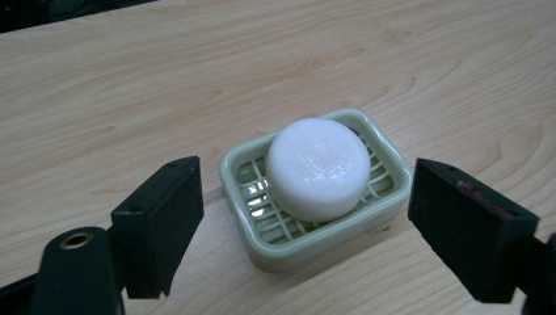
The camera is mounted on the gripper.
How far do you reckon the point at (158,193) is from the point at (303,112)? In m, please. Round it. 0.20 m or so.
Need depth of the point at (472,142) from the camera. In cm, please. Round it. Approximately 25 cm.
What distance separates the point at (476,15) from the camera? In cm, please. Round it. The depth is 35 cm.
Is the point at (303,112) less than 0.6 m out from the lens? Yep.
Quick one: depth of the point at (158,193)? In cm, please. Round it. It's about 7 cm away.
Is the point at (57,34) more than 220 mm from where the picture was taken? Yep.
